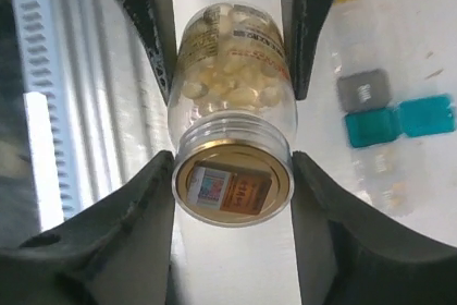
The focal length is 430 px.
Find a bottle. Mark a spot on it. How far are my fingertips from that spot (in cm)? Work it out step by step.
Where the fingertips would meet: at (234, 161), depth ≈ 14.9 cm
Bottle: at (231, 112), depth ≈ 13.8 cm
Ahead = object depth - fingertip depth = 13.8 - 14.9 = -1.1 cm
Right of the fingertips ≈ -0.1 cm
Down from the fingertips ≈ -1.7 cm
Total distance = sqrt(ahead^2 + right^2 + down^2) = sqrt((-1.1)^2 + (-0.1)^2 + (-1.7)^2) = 2.0 cm
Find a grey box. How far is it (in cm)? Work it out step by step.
Position in the image: (363, 92)
Edges: (338, 97), (388, 86)
Size in pixels = sqrt((388 - 338)^2 + (97 - 86)^2) = 51 px
Actual size ≈ 3.9 cm
Depth = focal length * actual size / size in pixels = 430 * 3.9 / 51 = 32.9 cm
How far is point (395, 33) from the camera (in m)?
0.345
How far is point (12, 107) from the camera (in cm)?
40.1
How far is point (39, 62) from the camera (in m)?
0.396
